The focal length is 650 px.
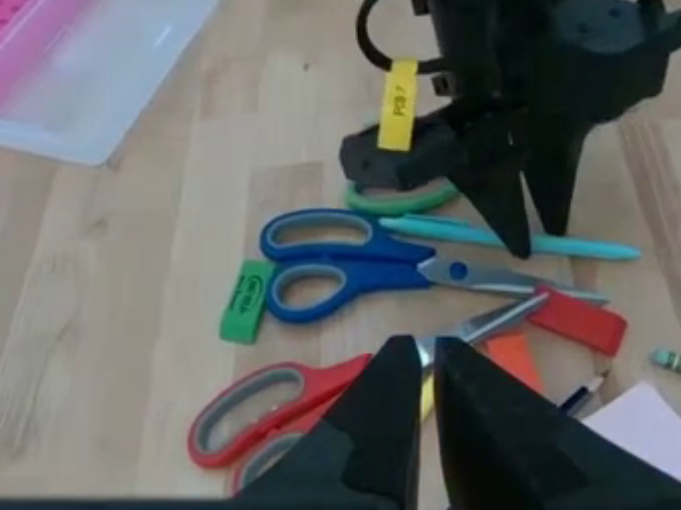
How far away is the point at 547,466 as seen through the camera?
0.06m

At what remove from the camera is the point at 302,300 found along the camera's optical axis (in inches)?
14.50

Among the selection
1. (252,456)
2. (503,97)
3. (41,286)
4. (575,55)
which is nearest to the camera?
(575,55)

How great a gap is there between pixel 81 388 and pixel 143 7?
1.086 ft

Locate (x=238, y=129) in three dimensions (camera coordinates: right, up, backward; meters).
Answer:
(-0.070, 0.087, -0.453)

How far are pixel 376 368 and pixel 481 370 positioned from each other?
15mm

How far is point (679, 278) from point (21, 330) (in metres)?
0.38

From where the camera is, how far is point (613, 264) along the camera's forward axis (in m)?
0.35

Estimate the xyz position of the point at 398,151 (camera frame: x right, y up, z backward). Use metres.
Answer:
(0.025, 0.044, -0.279)

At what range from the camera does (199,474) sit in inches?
12.77

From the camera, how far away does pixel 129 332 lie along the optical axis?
37.7 centimetres

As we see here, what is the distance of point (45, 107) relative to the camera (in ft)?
1.61

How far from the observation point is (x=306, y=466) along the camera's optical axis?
2.54 inches

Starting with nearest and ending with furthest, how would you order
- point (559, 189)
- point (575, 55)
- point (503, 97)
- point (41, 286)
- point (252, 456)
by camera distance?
1. point (575, 55)
2. point (503, 97)
3. point (252, 456)
4. point (559, 189)
5. point (41, 286)

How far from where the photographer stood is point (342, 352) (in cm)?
34.8

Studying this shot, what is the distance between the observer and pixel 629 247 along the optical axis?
1.155ft

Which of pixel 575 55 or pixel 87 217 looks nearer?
pixel 575 55

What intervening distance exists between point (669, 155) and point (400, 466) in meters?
0.38

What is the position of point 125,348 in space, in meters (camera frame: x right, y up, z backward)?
(-0.121, -0.053, -0.372)

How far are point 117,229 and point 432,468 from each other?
0.25 metres

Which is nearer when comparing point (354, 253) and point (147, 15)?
point (354, 253)

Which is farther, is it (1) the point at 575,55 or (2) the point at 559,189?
(2) the point at 559,189

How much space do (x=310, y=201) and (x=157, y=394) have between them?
145 millimetres
